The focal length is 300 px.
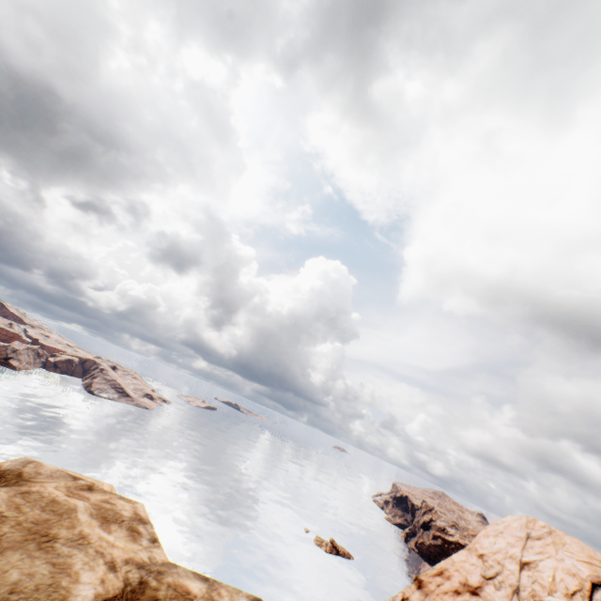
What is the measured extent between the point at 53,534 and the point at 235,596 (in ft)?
5.93

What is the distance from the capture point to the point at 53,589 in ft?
7.60

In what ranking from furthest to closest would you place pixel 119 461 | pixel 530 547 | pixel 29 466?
pixel 119 461 > pixel 530 547 > pixel 29 466

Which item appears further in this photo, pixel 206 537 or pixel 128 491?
pixel 128 491

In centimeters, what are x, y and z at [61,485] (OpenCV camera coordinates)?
(-292, 227, 367)

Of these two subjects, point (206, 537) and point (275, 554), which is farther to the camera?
point (275, 554)

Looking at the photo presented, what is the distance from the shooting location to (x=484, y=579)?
44969 mm

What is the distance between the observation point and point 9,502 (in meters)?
3.05

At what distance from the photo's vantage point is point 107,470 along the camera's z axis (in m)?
68.3

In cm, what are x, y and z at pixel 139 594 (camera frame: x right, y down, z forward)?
(-135, 246, 251)

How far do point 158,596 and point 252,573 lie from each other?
6915 centimetres

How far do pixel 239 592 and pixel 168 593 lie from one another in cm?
68

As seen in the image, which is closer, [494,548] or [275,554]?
[494,548]

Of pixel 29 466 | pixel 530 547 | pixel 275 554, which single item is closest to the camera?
pixel 29 466

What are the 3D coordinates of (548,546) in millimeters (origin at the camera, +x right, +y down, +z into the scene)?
(34896, 34501, 42219)

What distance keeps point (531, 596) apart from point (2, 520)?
5909 centimetres

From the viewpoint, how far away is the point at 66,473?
416 centimetres

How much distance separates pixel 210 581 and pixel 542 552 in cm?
6168

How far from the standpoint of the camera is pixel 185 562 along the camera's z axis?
49312 mm

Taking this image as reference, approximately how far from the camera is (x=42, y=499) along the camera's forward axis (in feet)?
10.8

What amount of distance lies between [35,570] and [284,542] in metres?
85.9

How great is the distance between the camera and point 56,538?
280 cm

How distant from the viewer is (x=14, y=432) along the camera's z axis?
68125 mm
